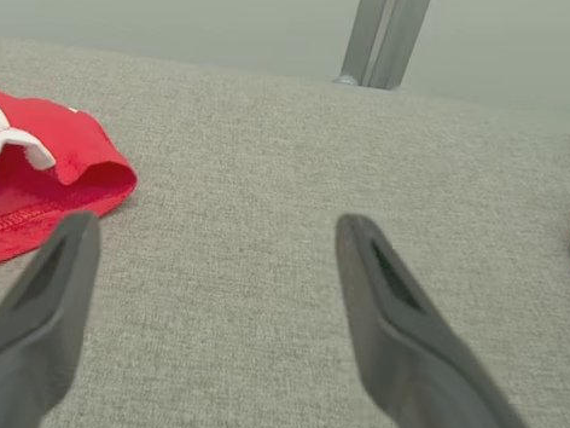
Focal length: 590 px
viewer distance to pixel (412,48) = 756 mm
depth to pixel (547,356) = 249 mm
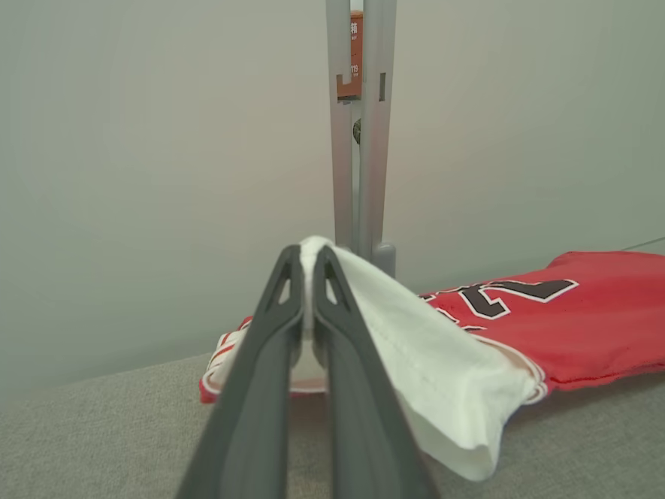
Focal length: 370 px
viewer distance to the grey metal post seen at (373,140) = 517 mm
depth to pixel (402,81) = 481 mm
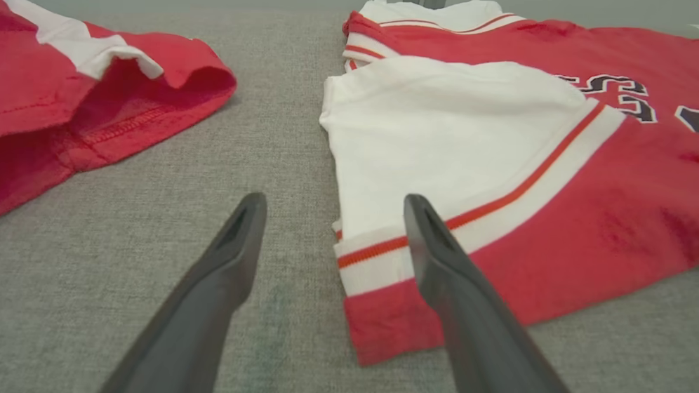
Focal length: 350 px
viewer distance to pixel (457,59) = 239 mm
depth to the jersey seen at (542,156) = 159 mm
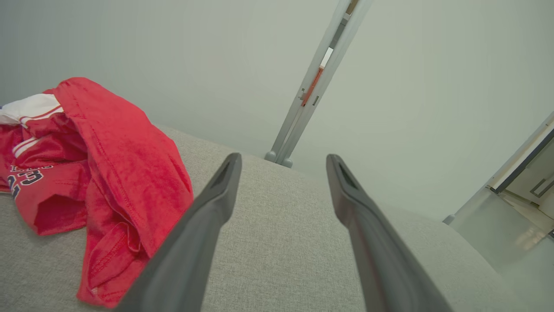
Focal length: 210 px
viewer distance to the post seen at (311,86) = 716 mm
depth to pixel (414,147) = 840 mm
